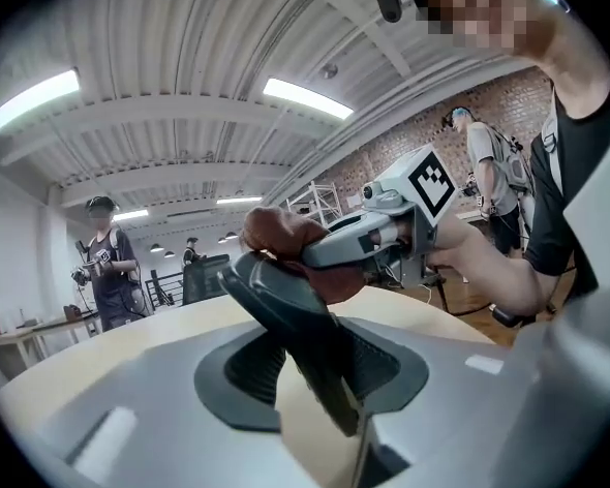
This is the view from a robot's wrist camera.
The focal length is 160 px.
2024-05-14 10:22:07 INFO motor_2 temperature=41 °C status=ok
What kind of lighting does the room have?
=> Bright ceiling lights
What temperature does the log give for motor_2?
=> The log gives motor_2 a temperature of 41 °C.
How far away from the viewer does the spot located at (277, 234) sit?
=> Approx. 14 centimeters
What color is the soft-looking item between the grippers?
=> Reddish brown
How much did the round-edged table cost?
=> Can't tell from the photo
